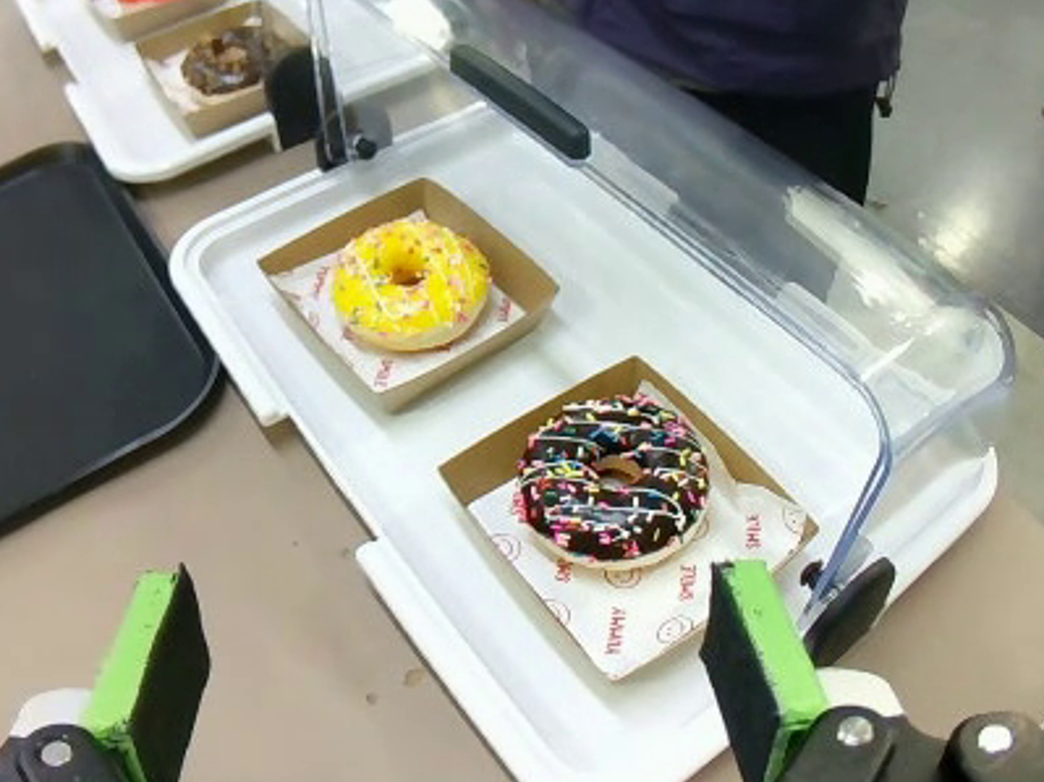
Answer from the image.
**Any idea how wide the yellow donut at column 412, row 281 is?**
0.091 meters

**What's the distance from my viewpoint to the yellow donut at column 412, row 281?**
0.578 meters

